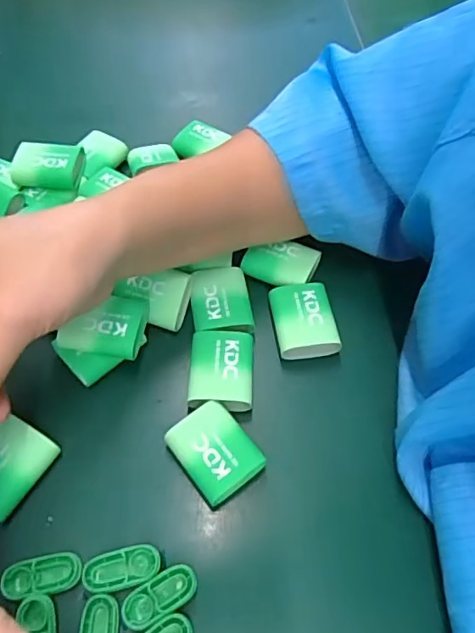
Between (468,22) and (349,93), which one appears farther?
(349,93)

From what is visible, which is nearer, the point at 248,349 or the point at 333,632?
the point at 333,632

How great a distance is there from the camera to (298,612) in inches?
9.96

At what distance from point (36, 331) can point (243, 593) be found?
158 mm

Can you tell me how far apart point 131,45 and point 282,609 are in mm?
455

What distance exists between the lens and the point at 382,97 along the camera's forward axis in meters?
0.269

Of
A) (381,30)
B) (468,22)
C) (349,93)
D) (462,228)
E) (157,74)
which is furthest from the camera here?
(381,30)

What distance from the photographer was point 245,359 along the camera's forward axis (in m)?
0.288

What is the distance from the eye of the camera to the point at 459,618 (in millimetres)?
225

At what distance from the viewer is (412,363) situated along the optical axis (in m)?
0.286

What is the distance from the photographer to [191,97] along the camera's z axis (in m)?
0.428

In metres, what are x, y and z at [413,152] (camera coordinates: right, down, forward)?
(0.087, -0.081, 0.259)

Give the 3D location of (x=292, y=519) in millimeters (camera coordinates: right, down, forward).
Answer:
(28, 105, 277)

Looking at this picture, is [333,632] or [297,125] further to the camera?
[297,125]

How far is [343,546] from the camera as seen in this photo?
0.886 feet

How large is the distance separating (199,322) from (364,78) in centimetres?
15.9

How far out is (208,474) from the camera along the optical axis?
10.11 inches

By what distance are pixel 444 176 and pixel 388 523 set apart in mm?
172

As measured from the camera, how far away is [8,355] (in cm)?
21.1

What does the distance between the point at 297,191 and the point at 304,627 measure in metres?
0.216

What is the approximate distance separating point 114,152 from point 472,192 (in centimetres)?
25.5

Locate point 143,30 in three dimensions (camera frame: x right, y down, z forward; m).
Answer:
(-0.088, -0.267, 0.479)

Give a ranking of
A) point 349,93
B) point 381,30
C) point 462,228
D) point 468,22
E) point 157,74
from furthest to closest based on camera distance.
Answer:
point 381,30, point 157,74, point 349,93, point 468,22, point 462,228
